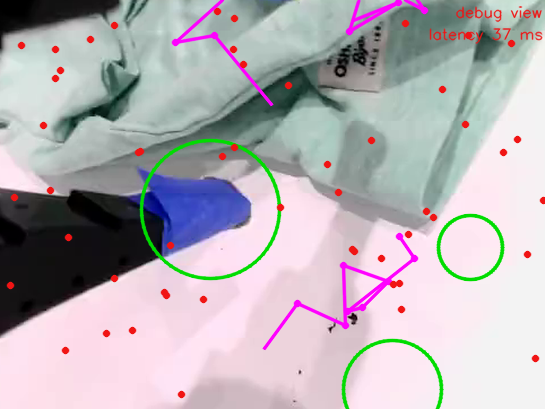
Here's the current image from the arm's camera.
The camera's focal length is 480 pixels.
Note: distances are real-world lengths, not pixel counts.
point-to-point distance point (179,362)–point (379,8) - 4.6 inches
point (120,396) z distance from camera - 6.0 inches
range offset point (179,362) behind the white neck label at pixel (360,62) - 1.3 inches
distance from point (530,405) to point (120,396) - 4.6 inches
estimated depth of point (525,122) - 4.5 inches
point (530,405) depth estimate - 3.9 inches
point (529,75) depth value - 4.5 inches
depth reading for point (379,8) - 3.9 inches
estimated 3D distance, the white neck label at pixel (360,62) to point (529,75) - 1.6 inches
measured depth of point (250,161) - 5.9 inches
